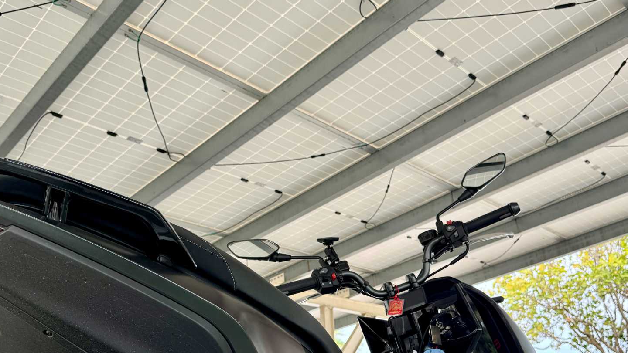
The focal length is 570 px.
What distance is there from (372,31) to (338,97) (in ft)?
4.12

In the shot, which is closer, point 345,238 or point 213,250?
point 213,250

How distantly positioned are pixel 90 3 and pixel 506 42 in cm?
399

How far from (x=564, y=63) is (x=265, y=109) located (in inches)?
122

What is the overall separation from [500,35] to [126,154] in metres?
4.58

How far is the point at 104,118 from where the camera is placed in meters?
6.38

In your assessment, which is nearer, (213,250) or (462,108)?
(213,250)

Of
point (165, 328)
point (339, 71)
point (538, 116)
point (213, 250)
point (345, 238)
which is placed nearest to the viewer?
point (165, 328)

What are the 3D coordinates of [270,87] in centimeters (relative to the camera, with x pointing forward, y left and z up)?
(614, 48, 97)

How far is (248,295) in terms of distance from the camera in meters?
1.05

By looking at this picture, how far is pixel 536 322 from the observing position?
45.5ft

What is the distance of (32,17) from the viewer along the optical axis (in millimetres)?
5045

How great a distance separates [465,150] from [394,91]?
68.8 inches

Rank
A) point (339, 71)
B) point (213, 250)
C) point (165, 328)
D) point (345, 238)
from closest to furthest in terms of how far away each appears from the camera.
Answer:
point (165, 328) < point (213, 250) < point (339, 71) < point (345, 238)

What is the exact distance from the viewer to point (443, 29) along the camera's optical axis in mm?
5540

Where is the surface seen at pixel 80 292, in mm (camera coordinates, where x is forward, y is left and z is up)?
(841, 348, -173)

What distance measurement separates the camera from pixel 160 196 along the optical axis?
24.6 ft

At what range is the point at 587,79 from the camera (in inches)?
251

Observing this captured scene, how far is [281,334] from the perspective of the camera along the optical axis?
1081 mm

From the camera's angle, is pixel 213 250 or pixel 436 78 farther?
pixel 436 78

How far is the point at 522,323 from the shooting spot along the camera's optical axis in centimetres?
1422

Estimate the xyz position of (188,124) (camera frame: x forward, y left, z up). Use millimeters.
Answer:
(6591, 1463, 608)

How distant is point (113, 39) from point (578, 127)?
217 inches
